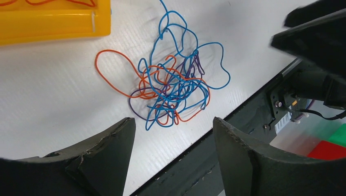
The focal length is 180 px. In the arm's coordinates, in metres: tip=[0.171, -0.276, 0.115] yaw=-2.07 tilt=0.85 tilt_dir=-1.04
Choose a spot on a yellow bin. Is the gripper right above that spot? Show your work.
Yellow bin: pixel (53, 24)
Where the gripper would land: (137, 102)
Offset right in the image ≈ -0.081 m
Offset up in the image ≈ 0.079 m
Image right, in the arm's axes = (cos(yaw), sin(yaw)) = (cos(-2.07), sin(-2.07)) = (-0.479, -0.878)
Image up, in the arm's axes = (-sin(yaw), cos(yaw)) = (0.878, -0.479)
Move = offset right × image right + offset up × image up = -0.081 × (-0.479, -0.878) + 0.079 × (0.878, -0.479) = (0.108, 0.033) m
Goal = tip + move = (0.171, -0.276) + (0.108, 0.033) = (0.279, -0.243) m
Distance to move = √(0.108² + 0.033²) = 0.113 m
Lined up (within 0.02 m)? 0.113 ≥ 0.02, so no
